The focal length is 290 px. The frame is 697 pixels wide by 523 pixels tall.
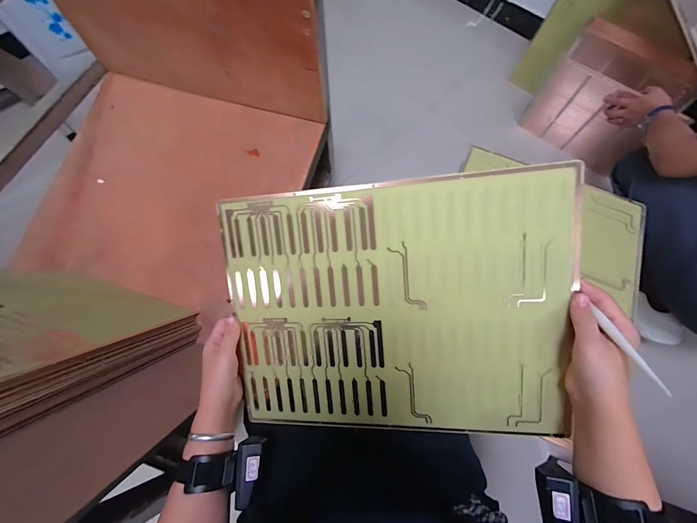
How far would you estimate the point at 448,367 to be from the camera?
0.375 metres

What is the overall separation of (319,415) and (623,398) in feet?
1.160

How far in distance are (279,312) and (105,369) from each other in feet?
0.906

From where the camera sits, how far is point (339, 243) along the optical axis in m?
0.373

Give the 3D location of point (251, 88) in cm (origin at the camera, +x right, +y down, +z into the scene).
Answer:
(-20.9, -37.1, 62.8)

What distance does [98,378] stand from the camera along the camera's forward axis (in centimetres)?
42.1

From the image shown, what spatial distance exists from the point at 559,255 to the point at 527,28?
169.6 cm

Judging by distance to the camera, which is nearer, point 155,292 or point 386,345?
point 386,345

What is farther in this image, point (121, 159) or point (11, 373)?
point (121, 159)

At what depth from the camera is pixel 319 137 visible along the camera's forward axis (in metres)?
0.672

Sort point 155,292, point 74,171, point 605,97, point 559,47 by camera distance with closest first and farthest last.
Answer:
point 155,292, point 74,171, point 605,97, point 559,47

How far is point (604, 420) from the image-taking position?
30.0 centimetres

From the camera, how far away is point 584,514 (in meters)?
0.297

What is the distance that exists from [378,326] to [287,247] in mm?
159

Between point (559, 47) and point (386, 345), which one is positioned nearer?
point (386, 345)

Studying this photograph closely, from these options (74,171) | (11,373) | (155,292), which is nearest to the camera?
(11,373)

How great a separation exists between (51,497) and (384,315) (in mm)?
378

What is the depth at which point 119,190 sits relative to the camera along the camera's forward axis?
71.6cm

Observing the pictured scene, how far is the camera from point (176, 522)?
31.7 cm

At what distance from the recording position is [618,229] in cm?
51.8

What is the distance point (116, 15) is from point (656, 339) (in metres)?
1.567

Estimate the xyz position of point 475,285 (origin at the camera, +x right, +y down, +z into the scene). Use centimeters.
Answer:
(15.1, 2.9, 35.1)

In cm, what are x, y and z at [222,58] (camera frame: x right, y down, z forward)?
(-25.5, -41.2, 59.5)
